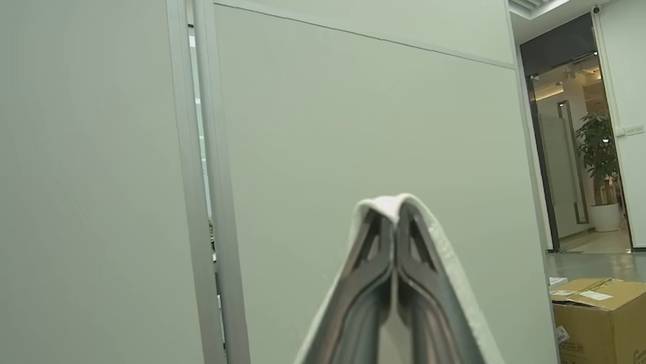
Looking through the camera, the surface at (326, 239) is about 0.66 metres away.
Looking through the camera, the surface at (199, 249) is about 0.54 metres away.
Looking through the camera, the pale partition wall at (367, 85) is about 0.73 metres away.
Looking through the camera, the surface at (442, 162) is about 0.82 metres away.
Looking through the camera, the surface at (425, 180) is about 0.79 metres away.
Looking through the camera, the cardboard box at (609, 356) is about 0.89 metres away.
